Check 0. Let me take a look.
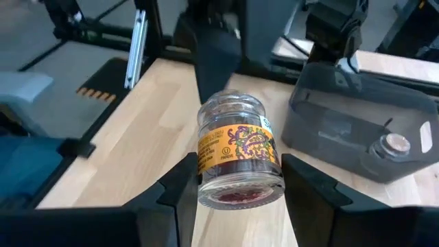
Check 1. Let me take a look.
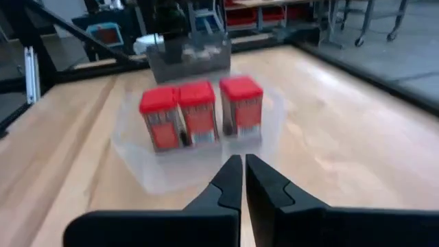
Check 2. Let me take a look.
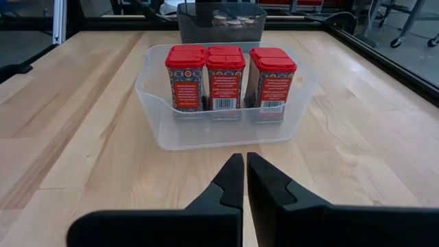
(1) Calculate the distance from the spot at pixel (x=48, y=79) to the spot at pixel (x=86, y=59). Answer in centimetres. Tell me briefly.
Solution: Best guess: 9.8 centimetres.
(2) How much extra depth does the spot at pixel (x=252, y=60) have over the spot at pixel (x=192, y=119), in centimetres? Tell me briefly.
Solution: That's about 4.4 centimetres.
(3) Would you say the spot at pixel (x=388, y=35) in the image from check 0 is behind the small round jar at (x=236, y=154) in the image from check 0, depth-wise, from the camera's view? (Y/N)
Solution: Y
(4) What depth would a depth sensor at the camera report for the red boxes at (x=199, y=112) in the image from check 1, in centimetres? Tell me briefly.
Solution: Approximately 27.5 centimetres.
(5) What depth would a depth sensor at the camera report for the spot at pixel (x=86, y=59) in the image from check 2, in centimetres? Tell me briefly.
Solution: Depth: 47.2 centimetres.
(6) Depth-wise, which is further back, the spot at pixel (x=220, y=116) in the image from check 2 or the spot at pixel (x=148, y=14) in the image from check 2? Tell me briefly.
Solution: The spot at pixel (x=148, y=14) in the image from check 2, it's more distant.
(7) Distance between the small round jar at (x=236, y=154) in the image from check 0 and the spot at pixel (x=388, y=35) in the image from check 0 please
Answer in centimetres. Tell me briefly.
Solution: 253.4 centimetres or so.
